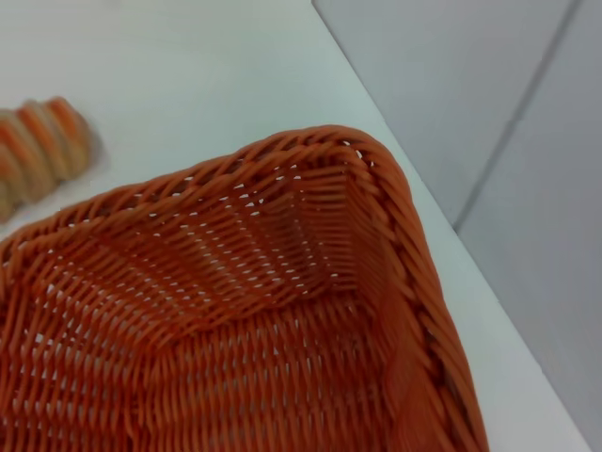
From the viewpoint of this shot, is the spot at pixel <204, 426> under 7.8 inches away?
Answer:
no
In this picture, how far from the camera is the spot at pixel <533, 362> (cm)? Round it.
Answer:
35 centimetres
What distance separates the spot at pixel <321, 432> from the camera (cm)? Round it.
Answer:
29 centimetres
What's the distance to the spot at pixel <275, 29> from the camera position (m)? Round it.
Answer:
0.51 metres
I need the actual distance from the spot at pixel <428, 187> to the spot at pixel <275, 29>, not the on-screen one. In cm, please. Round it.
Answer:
21 centimetres
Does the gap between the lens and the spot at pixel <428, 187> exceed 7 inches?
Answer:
yes
